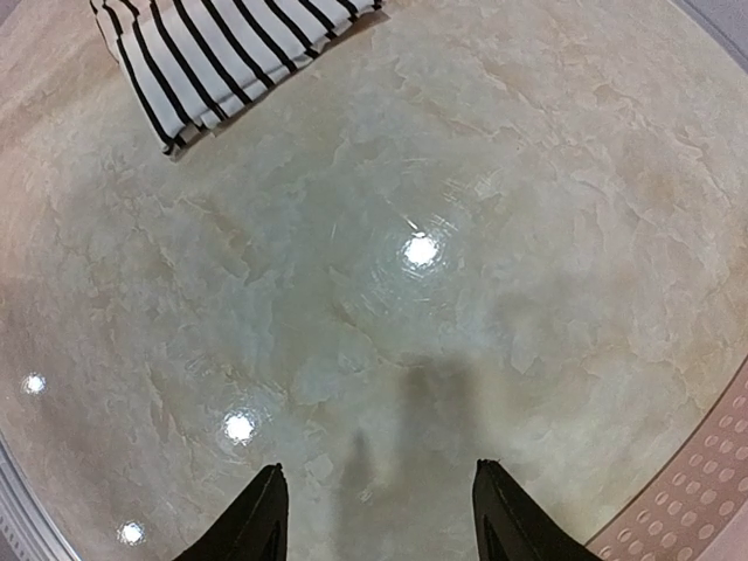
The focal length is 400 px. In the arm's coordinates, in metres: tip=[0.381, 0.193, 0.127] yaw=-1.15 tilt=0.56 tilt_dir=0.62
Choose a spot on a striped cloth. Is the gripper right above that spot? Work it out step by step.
Striped cloth: pixel (199, 59)
Going straight down, the gripper lands at: (407, 400)
Offset right in the picture ≈ -0.136 m
Offset up in the picture ≈ 0.228 m
Picture right, in the arm's axes = (cos(yaw), sin(yaw)) = (cos(-1.15), sin(-1.15)) = (0.408, -0.913)
Picture up, in the arm's axes = (-sin(yaw), cos(yaw)) = (0.913, 0.408)
Move = offset right × picture right + offset up × picture up = -0.136 × (0.408, -0.913) + 0.228 × (0.913, 0.408) = (0.153, 0.217) m
New position = tip + move = (0.381, 0.193) + (0.153, 0.217) = (0.534, 0.410) m
Distance to move = √(0.153² + 0.217²) = 0.266 m
Lined up (within 0.02 m)? 0.266 ≥ 0.02, so no
